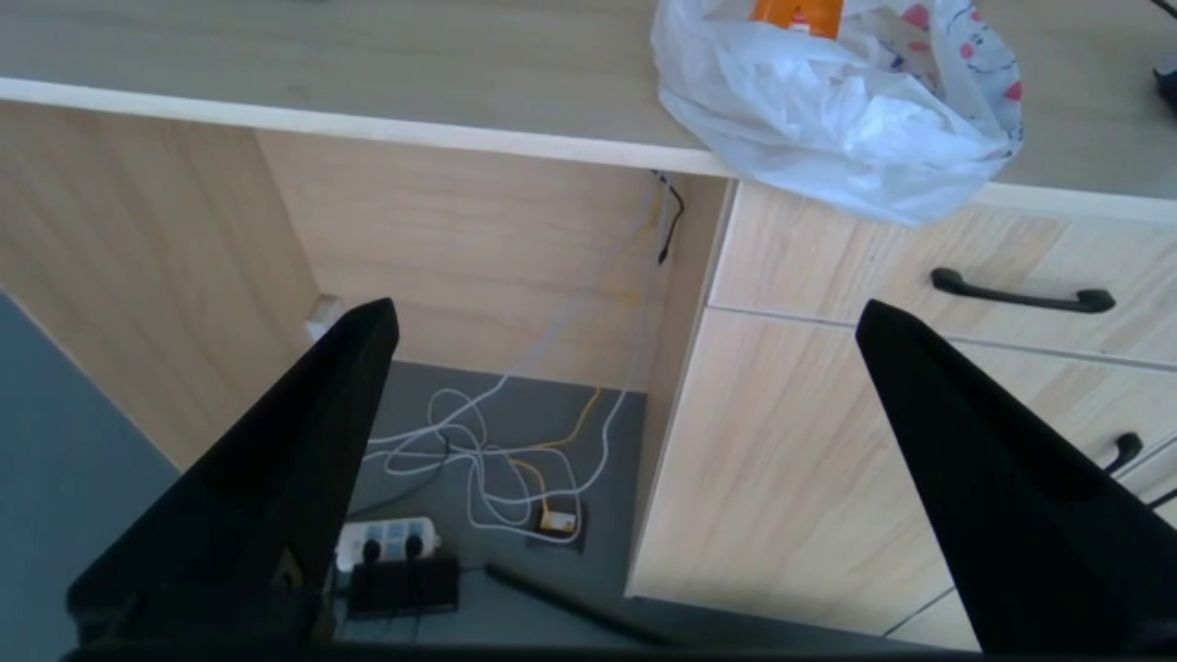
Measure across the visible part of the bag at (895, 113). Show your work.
Real size ≈ 23.6 cm
Edges: (668, 113), (1021, 113)
Apparent size = 1021 - 668 = 353 px
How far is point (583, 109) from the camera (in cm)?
43.6
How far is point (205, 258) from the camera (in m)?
0.929
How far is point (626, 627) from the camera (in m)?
1.078
